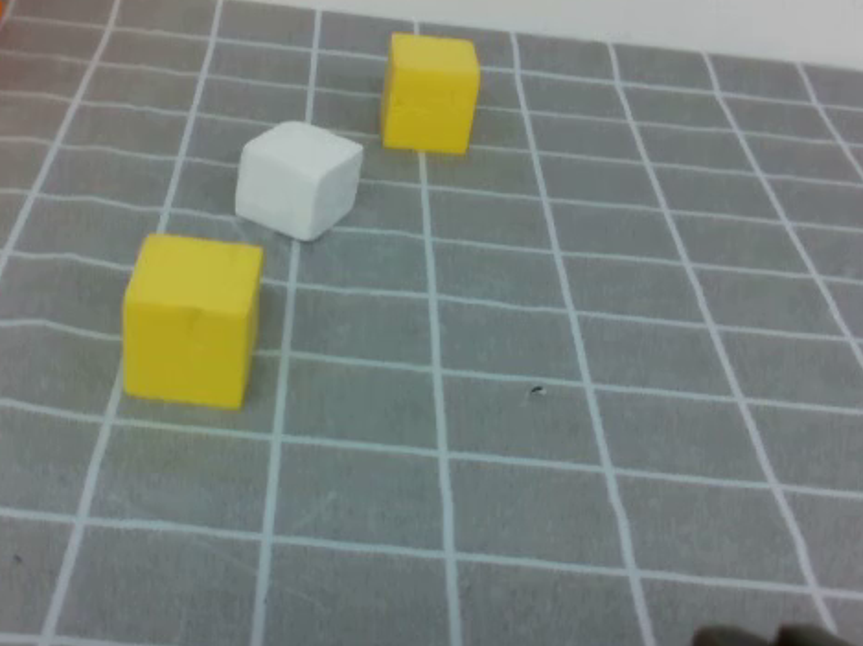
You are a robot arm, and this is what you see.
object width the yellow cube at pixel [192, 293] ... 1.5 inches
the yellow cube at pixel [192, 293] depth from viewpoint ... 12.4 inches
